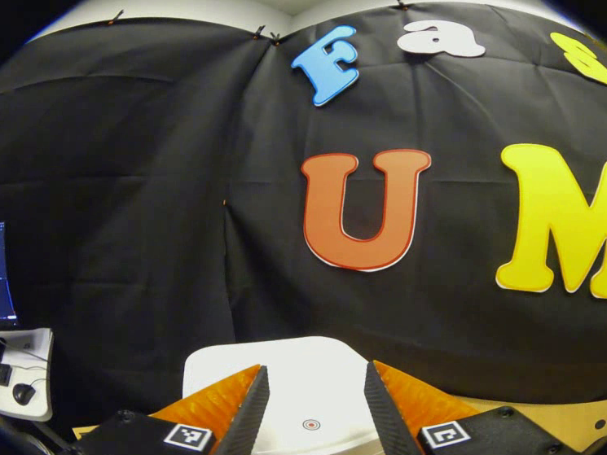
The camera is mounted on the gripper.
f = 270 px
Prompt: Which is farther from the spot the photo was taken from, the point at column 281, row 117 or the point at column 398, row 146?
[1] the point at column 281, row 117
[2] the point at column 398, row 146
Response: 1

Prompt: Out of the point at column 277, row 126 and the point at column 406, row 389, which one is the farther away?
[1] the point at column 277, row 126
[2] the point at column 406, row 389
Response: 1

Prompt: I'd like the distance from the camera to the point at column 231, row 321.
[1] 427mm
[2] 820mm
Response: 2

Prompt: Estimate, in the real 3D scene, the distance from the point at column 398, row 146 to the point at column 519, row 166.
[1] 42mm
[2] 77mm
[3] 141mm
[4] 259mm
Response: 4

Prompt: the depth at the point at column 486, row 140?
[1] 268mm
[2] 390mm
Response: 2

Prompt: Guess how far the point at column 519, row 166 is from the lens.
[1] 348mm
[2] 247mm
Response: 1

